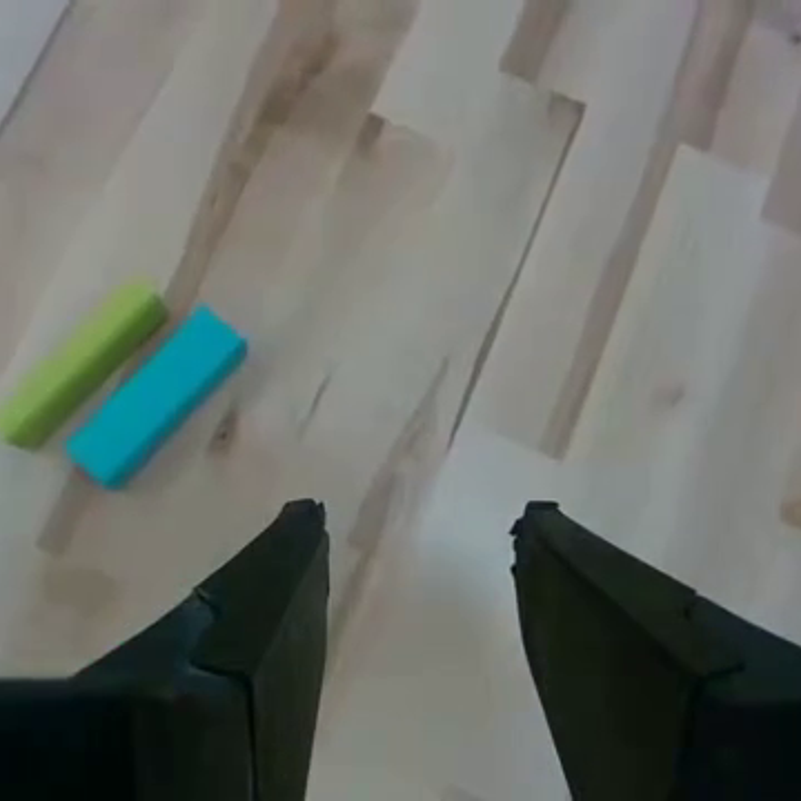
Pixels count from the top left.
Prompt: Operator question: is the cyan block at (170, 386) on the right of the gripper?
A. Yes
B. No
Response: B.

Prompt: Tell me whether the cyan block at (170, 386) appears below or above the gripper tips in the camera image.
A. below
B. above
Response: B.

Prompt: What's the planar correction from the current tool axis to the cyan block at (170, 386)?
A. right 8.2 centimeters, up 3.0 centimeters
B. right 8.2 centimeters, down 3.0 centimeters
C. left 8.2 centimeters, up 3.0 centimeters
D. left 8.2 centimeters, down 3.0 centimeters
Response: D.

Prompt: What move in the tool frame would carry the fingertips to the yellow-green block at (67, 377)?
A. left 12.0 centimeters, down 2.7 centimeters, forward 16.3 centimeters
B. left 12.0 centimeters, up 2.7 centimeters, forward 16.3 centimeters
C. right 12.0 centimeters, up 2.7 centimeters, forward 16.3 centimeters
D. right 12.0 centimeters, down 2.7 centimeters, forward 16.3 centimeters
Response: A.

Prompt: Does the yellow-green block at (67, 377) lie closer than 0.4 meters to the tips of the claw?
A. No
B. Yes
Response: B.

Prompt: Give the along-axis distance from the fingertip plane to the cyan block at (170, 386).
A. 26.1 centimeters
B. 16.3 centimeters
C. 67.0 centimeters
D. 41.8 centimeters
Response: B.

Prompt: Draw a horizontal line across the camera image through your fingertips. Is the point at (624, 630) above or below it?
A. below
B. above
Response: A.

